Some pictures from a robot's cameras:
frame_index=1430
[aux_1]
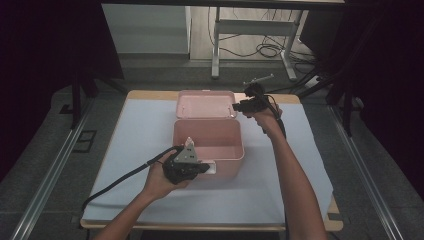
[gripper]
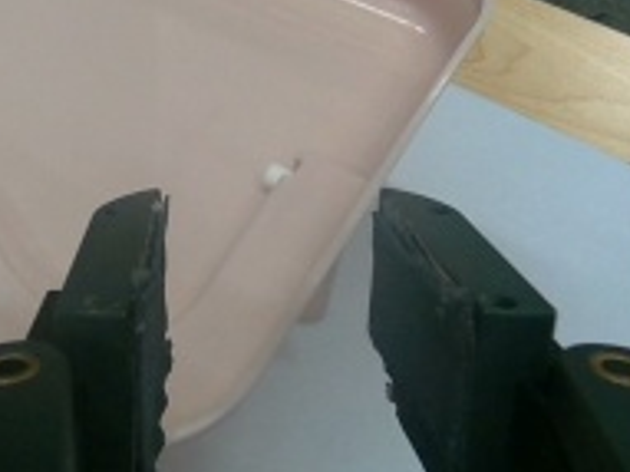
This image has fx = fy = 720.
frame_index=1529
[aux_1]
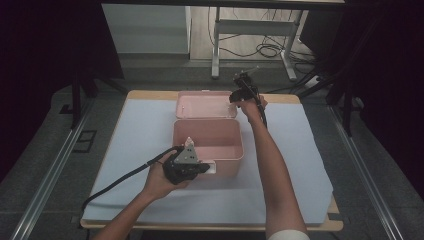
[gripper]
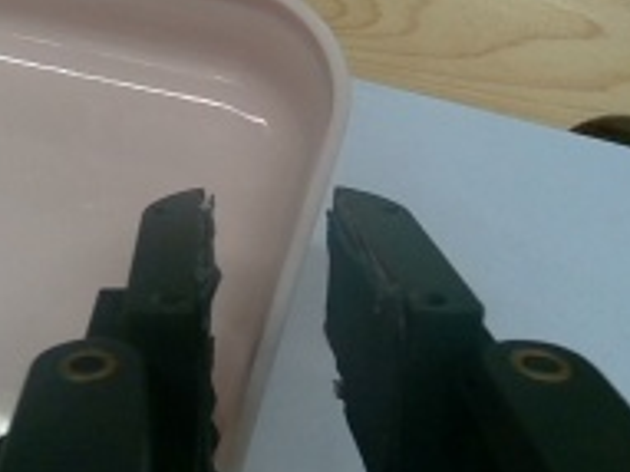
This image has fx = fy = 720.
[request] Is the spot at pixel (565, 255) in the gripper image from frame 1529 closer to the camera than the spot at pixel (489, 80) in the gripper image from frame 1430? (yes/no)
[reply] Yes
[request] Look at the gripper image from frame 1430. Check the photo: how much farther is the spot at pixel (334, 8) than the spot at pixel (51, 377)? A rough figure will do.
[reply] Roughly 14 centimetres
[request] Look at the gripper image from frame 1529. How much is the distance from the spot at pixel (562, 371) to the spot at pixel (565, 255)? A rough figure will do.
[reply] Roughly 14 centimetres
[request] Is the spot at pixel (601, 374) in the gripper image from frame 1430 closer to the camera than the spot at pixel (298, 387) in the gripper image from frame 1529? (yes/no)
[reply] Yes
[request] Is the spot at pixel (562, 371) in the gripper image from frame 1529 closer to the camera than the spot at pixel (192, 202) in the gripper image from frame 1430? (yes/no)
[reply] Yes
